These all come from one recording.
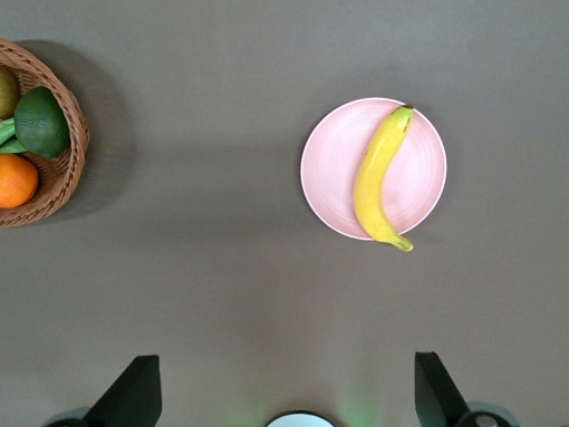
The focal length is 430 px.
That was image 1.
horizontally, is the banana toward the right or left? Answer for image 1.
Right.

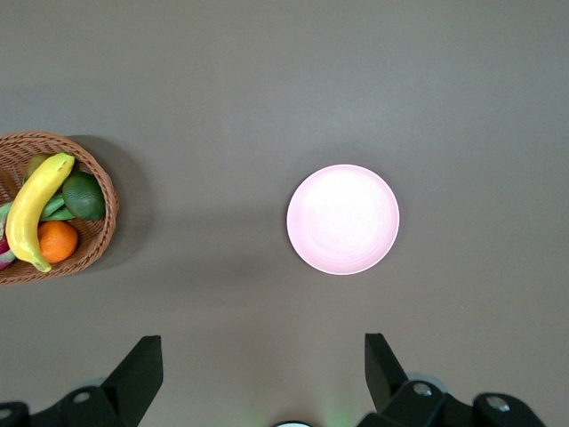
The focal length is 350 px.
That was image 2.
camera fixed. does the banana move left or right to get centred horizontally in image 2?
Right.

